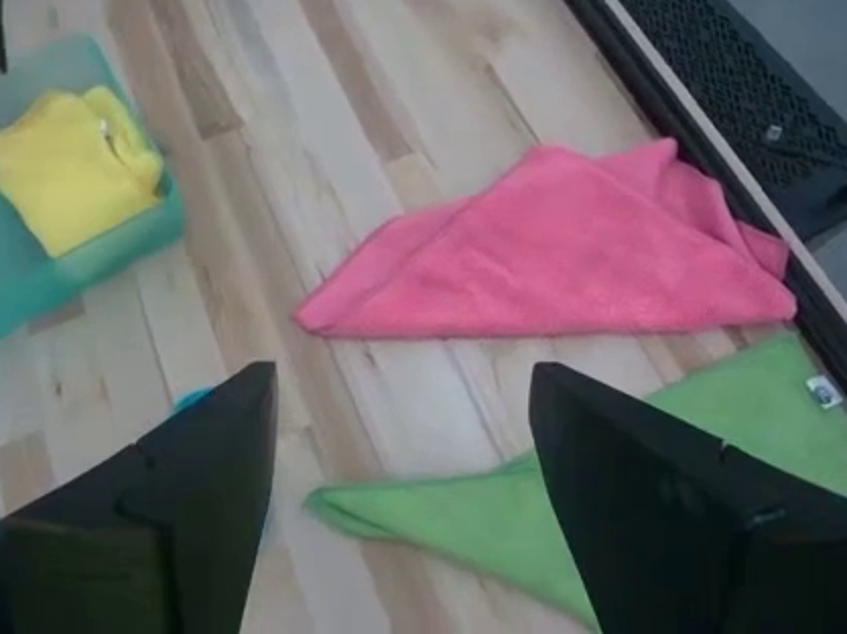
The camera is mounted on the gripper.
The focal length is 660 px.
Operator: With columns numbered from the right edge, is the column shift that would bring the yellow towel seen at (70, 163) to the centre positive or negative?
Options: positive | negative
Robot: negative
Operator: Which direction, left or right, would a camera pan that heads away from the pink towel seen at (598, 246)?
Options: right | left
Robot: left
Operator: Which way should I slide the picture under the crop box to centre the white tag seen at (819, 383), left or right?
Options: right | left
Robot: left
